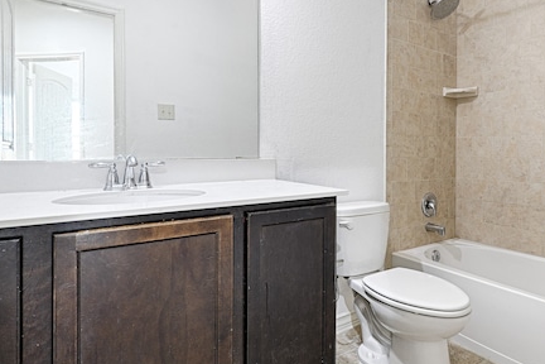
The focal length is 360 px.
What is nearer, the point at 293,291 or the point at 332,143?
the point at 293,291

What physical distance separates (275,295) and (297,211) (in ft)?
0.93

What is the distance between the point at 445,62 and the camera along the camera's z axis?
2.33 m

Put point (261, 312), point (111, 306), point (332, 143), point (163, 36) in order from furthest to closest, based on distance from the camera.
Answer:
point (332, 143)
point (163, 36)
point (261, 312)
point (111, 306)

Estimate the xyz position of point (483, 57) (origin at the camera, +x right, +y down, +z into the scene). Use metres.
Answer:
(1.44, -0.84, 2.23)

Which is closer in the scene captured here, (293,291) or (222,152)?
(293,291)

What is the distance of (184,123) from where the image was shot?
158 cm

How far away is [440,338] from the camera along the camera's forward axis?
1.40m

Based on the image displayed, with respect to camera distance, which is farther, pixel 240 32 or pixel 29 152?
pixel 240 32

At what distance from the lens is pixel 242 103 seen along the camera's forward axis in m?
1.68

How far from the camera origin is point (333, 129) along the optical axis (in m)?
1.93

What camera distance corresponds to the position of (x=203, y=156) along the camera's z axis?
162 cm

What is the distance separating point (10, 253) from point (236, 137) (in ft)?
3.13

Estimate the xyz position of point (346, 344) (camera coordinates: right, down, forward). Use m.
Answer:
(0.41, 0.87, 1.95)

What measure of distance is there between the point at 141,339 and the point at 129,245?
0.83ft

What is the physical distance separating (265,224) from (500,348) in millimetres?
1389

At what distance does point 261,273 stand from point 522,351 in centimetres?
133

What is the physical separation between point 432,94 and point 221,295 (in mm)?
1923

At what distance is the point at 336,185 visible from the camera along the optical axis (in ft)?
6.46

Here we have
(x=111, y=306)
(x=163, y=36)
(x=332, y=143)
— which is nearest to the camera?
(x=111, y=306)

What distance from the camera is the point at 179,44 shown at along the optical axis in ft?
5.14

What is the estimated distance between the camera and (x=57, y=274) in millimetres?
943

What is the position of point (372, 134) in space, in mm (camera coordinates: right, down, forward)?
(602, -282, 2065)
